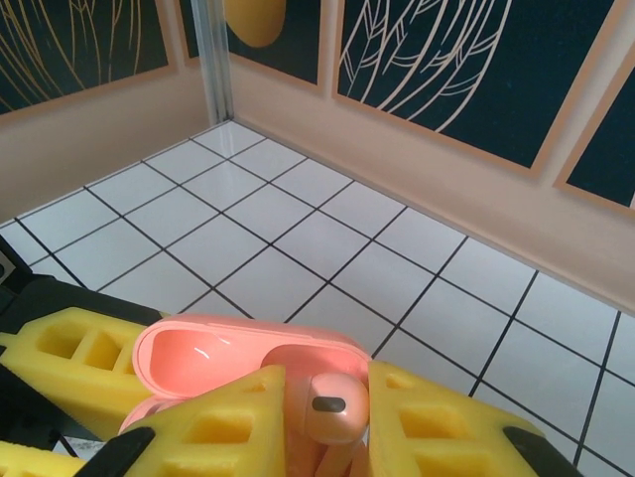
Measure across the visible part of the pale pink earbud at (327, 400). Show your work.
Real size ~ 1.5 cm
Edge pixels: (327, 373), (327, 444)
Apparent size = 444 - 373 = 71 px
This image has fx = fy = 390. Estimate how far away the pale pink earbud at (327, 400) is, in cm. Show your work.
Depth = focal length * real size / apparent size = 390 * 1.5 / 71 = 8.2 cm
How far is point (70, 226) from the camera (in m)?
0.542
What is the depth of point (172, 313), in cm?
44.7
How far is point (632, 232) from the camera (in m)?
0.452
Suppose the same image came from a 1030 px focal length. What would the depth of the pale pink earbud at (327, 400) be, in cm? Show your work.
Depth = focal length * real size / apparent size = 1030 * 1.5 / 71 = 21.8 cm
